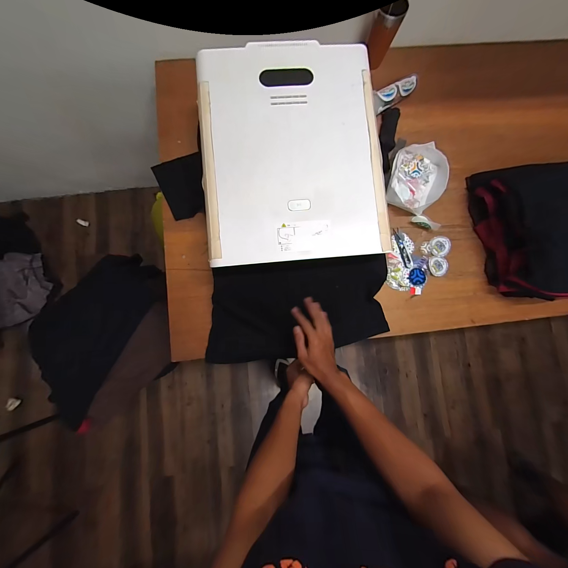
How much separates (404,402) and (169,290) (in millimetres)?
1421

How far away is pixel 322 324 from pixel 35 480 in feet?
5.687

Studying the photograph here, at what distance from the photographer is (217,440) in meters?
1.370

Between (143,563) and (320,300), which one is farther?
(143,563)

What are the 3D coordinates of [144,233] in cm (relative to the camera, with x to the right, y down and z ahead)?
(-84.7, -30.7, 148.4)

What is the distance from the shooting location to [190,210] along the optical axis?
67.8 cm

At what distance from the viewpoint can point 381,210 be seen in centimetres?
53.9

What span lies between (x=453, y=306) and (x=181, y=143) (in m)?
0.911

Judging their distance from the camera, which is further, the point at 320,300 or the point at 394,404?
the point at 394,404

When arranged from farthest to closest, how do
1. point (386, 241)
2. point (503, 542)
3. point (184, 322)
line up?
point (184, 322) > point (386, 241) > point (503, 542)

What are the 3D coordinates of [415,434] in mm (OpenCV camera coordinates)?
(741, 845, 1373)

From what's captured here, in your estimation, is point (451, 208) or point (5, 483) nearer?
point (451, 208)

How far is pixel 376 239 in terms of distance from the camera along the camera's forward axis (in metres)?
0.531

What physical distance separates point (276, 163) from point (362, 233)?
0.801 feet

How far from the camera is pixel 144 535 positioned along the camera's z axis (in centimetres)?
127.8

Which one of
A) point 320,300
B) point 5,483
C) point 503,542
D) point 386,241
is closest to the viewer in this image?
point 503,542

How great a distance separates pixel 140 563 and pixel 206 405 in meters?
0.813

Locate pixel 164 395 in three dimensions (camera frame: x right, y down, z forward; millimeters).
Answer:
(-670, 623, 1364)

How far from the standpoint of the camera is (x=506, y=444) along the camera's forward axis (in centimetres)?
140.7

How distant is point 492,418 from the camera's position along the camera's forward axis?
143.9 centimetres

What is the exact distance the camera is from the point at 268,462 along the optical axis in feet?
1.293

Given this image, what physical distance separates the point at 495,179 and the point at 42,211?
83.65 inches

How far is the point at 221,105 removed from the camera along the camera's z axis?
1.776ft
